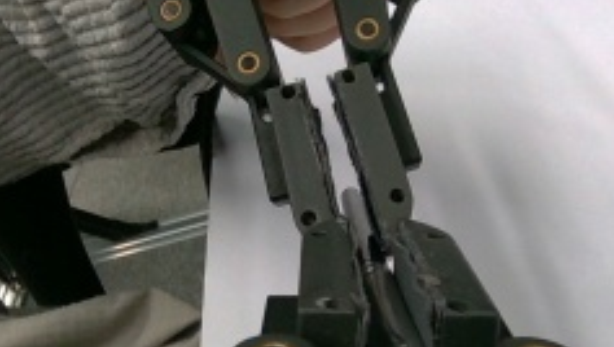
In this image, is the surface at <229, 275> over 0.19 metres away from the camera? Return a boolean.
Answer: true
